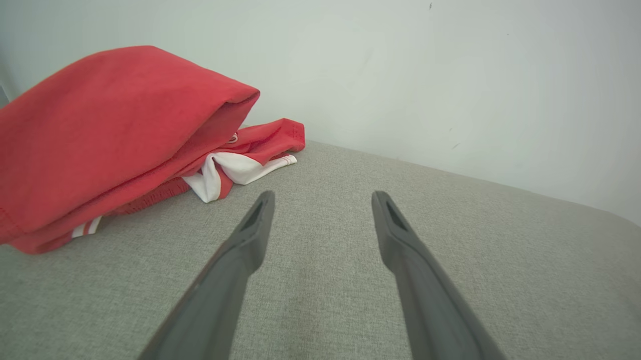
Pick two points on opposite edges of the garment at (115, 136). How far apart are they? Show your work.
Physical size ≈ 12.2 cm
Edges: (81, 59), (146, 206)
Apparent size = sqrt((146 - 81)^2 + (206 - 59)^2) = 161 px
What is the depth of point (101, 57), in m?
0.177
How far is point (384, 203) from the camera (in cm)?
9.4
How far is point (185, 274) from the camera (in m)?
0.179
